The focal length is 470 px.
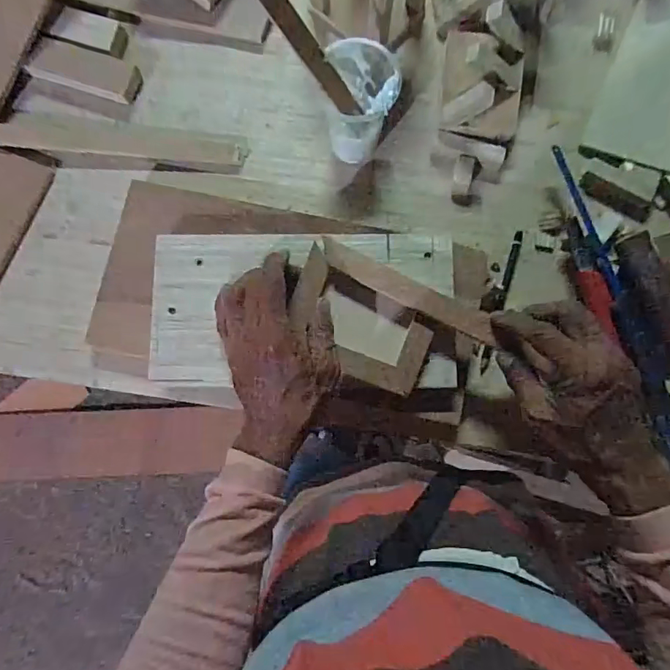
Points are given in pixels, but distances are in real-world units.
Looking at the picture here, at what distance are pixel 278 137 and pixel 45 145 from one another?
238 millimetres

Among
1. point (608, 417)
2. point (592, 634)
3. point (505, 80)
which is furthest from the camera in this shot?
point (505, 80)

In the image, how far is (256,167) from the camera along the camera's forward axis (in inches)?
18.55

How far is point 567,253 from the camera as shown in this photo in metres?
0.444

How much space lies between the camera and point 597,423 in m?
0.314

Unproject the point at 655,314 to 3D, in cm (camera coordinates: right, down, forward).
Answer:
(28.8, -1.8, 42.5)

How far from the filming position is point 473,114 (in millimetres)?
433

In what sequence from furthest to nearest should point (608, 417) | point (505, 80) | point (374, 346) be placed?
1. point (505, 80)
2. point (374, 346)
3. point (608, 417)

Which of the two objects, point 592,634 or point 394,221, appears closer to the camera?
point 592,634

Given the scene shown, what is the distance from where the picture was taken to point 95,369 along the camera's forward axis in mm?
445

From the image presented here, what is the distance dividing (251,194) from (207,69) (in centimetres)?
13.9

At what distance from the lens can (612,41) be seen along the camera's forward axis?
47.7 centimetres

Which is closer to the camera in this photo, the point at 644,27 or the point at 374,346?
the point at 374,346

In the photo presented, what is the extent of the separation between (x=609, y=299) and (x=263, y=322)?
11.92 inches

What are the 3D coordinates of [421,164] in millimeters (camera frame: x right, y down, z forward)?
(85, -167, 461)

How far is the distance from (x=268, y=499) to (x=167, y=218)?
28.2 cm

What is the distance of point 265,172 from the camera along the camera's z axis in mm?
472

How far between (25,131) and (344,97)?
1.101ft

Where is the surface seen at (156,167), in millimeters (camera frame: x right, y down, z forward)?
(-178, -167, 470)

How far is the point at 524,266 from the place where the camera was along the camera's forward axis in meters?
0.449

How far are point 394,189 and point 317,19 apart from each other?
0.658 ft

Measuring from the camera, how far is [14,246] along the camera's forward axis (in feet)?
1.516

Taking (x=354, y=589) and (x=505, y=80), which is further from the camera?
(x=505, y=80)
